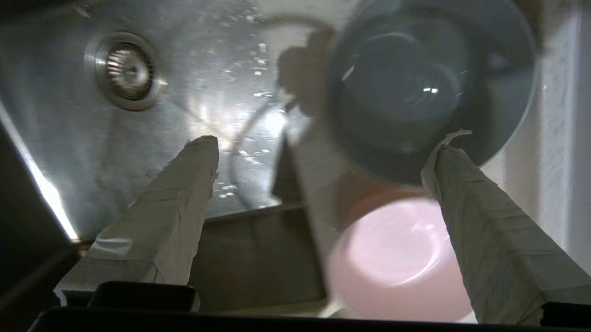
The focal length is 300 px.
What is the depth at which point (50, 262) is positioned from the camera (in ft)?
1.645

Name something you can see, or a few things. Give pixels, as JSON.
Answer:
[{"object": "pale blue-grey bowl", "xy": [415, 83]}, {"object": "speckled counter", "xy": [556, 152]}, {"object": "pale pink bowl", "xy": [397, 258]}]

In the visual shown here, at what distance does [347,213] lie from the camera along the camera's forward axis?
26.1 cm

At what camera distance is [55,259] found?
0.509 meters
